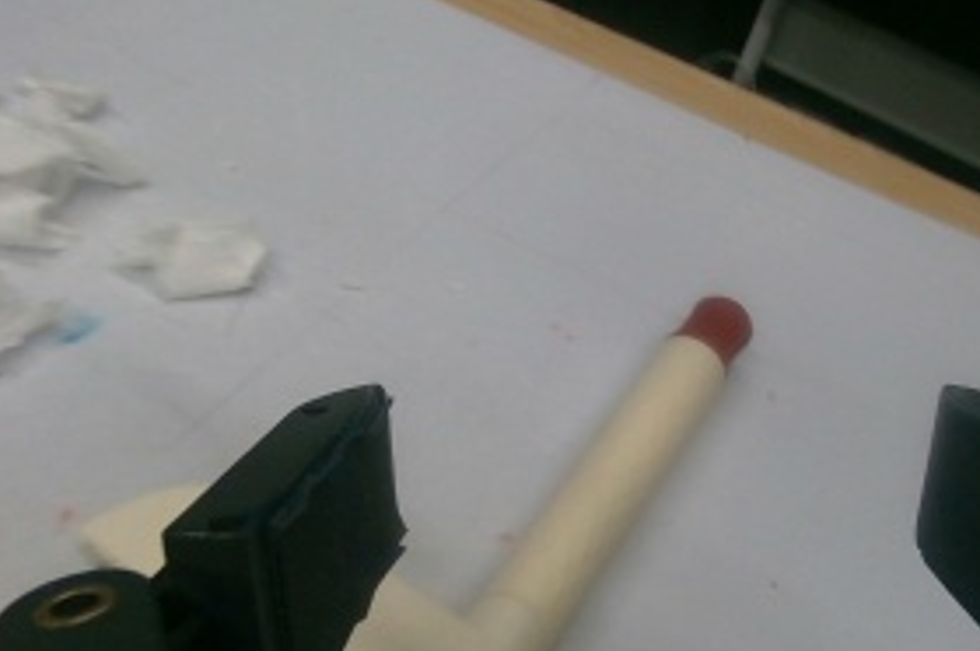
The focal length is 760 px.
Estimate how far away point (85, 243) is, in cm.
22.7
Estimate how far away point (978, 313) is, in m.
0.32
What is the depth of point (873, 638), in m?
0.20
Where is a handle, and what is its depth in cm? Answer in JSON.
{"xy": [628, 463], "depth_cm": 21.2}
